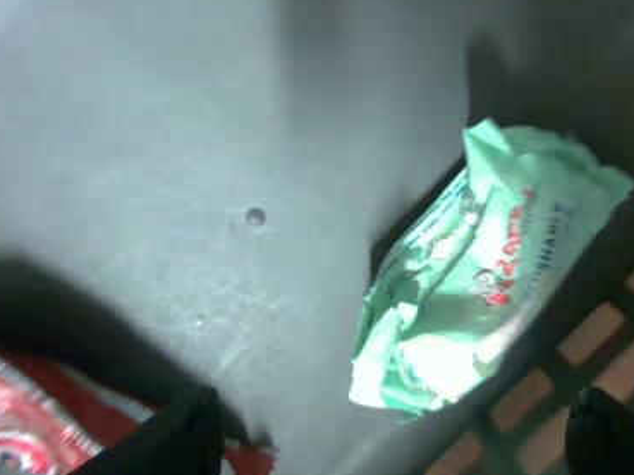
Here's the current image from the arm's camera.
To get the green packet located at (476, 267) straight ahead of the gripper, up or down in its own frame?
Down.

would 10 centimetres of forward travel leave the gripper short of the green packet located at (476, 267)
No.

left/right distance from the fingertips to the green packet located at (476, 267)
Right 0.027 metres.

